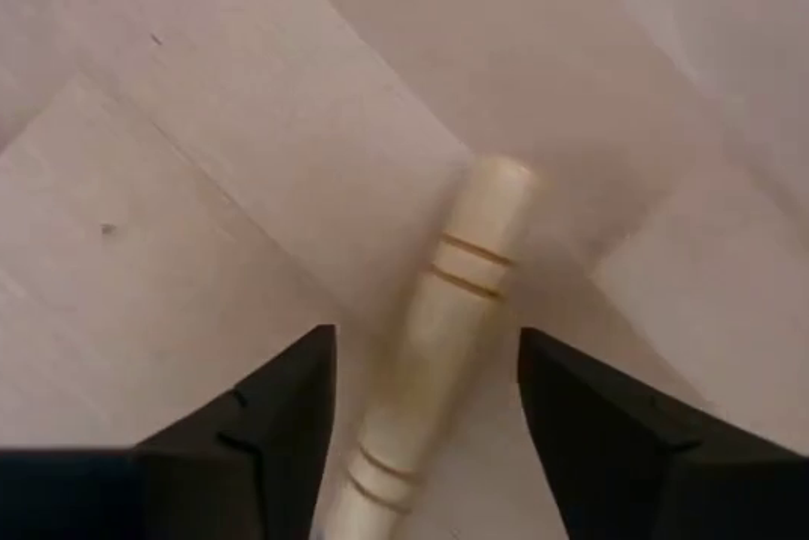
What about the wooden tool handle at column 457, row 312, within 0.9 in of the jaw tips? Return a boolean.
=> True
